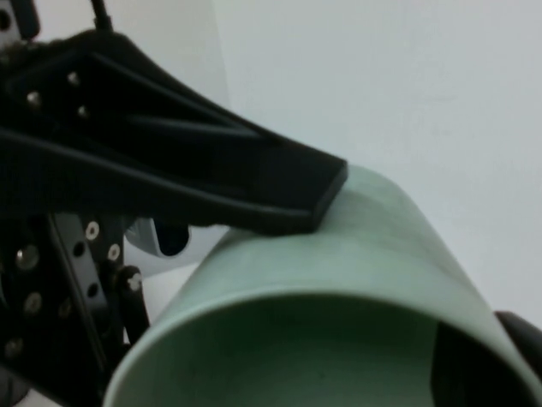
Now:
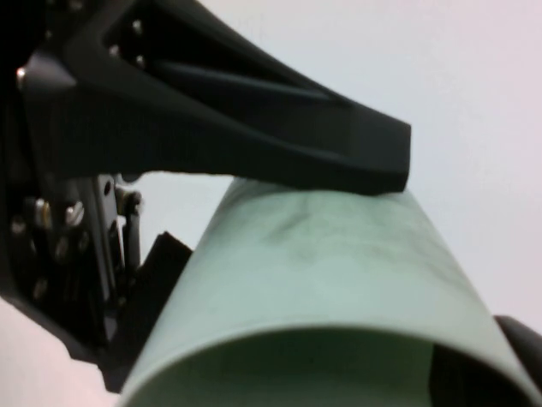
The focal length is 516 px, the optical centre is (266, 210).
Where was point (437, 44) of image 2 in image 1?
out of view
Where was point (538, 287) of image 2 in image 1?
out of view
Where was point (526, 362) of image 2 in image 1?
on the gripper
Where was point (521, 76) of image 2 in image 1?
out of view
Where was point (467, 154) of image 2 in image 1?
out of view
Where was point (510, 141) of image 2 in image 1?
out of view
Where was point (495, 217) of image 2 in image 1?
out of view
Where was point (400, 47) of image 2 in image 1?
out of view
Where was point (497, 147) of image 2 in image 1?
out of view
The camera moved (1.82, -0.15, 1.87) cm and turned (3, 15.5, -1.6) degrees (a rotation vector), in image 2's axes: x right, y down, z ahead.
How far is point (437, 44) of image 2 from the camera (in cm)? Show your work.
In image 1: out of view, so can't triangulate
Depth by eye: about 45.2 cm
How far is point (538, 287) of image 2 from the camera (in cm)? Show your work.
In image 1: out of view, so can't triangulate
Depth by eye: about 49.1 cm
